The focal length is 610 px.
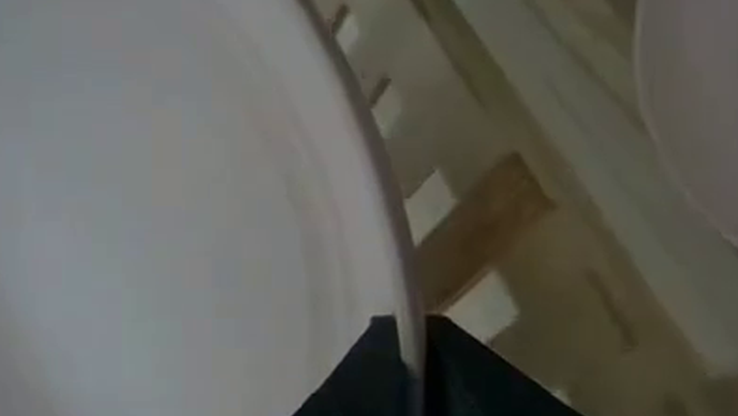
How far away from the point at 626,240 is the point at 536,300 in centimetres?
18.5

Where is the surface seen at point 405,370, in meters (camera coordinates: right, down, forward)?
(0.005, 0.022, 0.082)

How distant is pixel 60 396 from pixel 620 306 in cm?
15.1

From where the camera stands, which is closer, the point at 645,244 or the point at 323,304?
the point at 323,304

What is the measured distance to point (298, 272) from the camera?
0.429ft

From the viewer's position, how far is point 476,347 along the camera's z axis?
89 millimetres

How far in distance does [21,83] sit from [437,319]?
4.89 inches

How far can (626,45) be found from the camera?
273mm

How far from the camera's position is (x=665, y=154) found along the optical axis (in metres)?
0.23

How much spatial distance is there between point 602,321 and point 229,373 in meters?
0.09

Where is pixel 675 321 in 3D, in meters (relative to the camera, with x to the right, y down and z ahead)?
(0.129, 0.048, 0.253)

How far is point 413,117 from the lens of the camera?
0.13m

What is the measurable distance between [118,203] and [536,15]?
236 millimetres

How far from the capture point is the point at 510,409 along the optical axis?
69 mm

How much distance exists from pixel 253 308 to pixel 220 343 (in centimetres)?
1.5

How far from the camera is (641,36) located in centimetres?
24.0

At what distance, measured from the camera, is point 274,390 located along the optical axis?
0.14 metres

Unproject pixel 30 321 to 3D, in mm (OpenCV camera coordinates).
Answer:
(-98, 33, 173)

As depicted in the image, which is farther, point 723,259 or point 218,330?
point 723,259

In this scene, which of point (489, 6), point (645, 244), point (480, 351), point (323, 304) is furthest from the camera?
point (489, 6)

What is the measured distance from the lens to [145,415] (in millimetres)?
158

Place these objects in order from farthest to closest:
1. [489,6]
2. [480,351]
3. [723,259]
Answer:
[489,6] → [723,259] → [480,351]

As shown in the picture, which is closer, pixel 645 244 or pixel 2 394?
pixel 2 394
